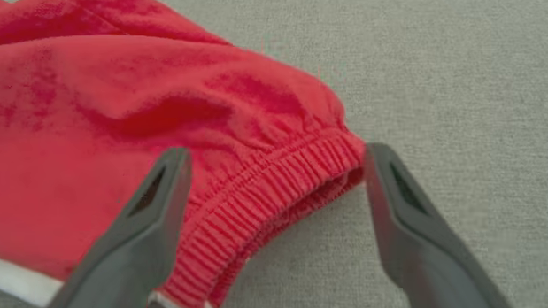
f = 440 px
- Find the garment and give the pixel.
- 48,106
- Estimate the distance from the camera to the surface at 325,202. Give it in millimeters. No need to be exact.
- 192 millimeters
